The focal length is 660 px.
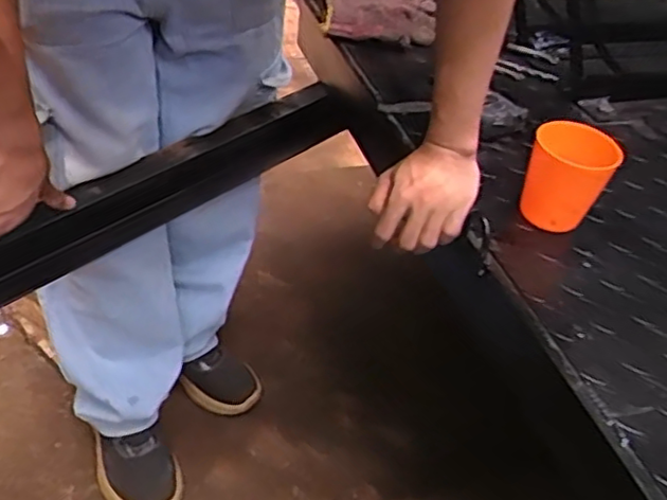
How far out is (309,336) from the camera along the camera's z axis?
1.219 m

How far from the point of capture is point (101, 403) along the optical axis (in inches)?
37.00

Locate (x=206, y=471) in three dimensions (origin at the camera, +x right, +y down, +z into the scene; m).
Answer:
(-0.197, 0.346, 1.033)

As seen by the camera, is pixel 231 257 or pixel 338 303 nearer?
pixel 231 257

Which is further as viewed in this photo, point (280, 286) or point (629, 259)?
point (280, 286)

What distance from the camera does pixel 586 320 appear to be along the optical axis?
55.6cm

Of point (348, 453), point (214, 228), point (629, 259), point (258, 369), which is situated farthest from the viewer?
point (258, 369)

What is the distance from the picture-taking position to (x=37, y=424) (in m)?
1.055

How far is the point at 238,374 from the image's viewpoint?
1103mm

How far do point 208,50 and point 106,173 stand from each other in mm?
182

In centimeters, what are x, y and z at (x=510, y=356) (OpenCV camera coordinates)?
(15.4, 9.3, 57.7)

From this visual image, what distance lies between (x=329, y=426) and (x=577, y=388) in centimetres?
72.9

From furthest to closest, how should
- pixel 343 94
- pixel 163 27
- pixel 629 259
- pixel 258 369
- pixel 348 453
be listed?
pixel 258 369 → pixel 348 453 → pixel 343 94 → pixel 163 27 → pixel 629 259

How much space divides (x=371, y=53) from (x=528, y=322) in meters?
0.457

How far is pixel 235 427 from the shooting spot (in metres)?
1.097

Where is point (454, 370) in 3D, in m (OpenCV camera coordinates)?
(0.194, 0.192, 1.061)

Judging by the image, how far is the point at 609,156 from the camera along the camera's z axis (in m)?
0.588

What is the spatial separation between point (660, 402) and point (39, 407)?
3.073ft

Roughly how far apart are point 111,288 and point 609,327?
0.608 meters

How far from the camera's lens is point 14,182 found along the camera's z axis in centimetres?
59.6

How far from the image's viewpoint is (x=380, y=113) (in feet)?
2.572

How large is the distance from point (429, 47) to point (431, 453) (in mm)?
634

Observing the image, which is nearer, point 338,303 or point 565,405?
point 565,405
